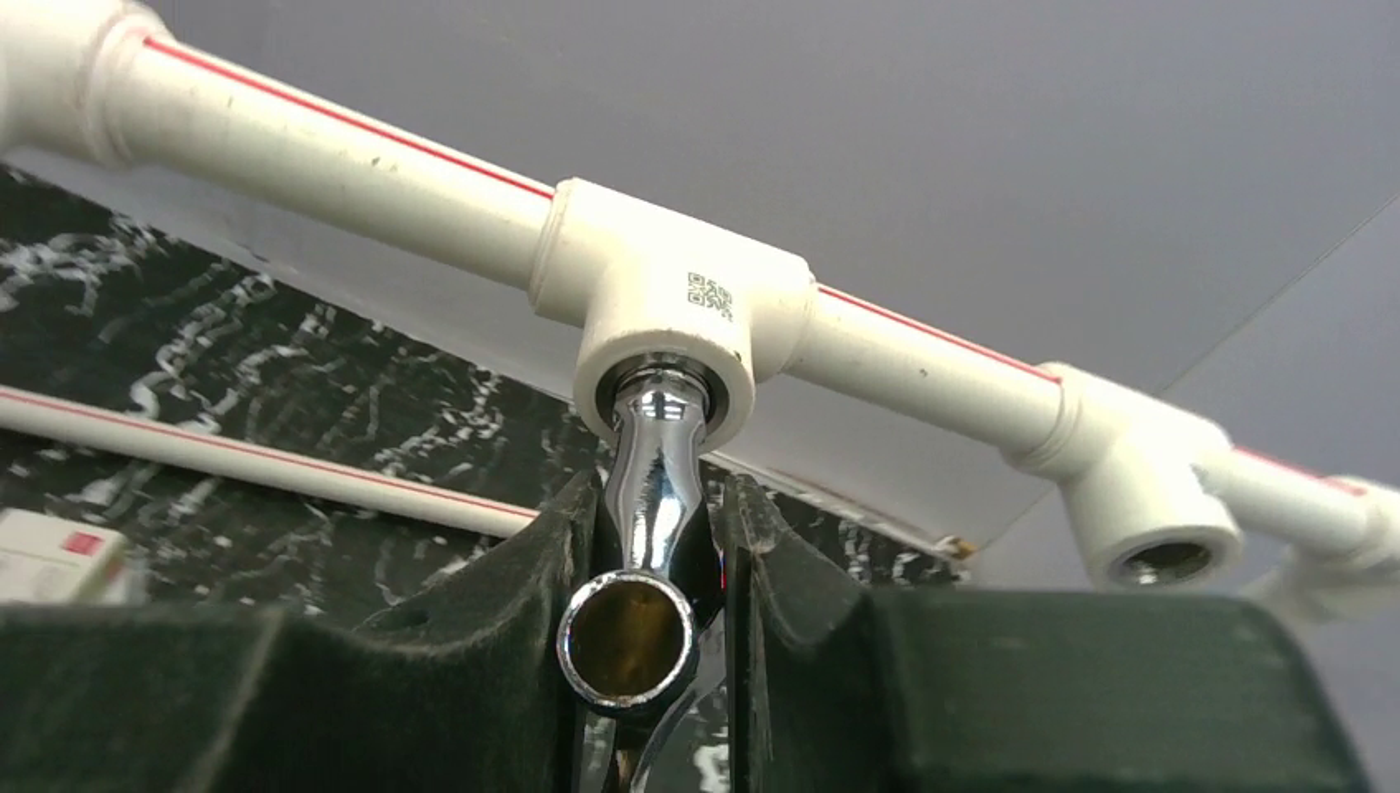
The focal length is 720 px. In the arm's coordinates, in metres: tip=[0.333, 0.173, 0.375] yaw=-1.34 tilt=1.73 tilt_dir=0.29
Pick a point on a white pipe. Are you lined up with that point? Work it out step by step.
White pipe: pixel (872, 354)
Where the gripper would land if lowered vertically: (663, 488)
Error right in the image ≈ 0.046 m
Error up in the image ≈ 0.041 m
Image right, in the arm's axes = (cos(yaw), sin(yaw)) = (cos(-1.34), sin(-1.34)) = (0.229, -0.973)
Image up, in the arm's axes = (-sin(yaw), cos(yaw)) = (0.973, 0.229)
Move = error right × image right + error up × image up = 0.046 × (0.229, -0.973) + 0.041 × (0.973, 0.229) = (0.050, -0.035) m
Target = tip + move = (0.333, 0.173) + (0.050, -0.035) = (0.383, 0.138) m
Distance to move = √(0.050² + (-0.035)²) = 0.061 m
Lined up (within 0.02 m)? 0.061 ≥ 0.02, so no
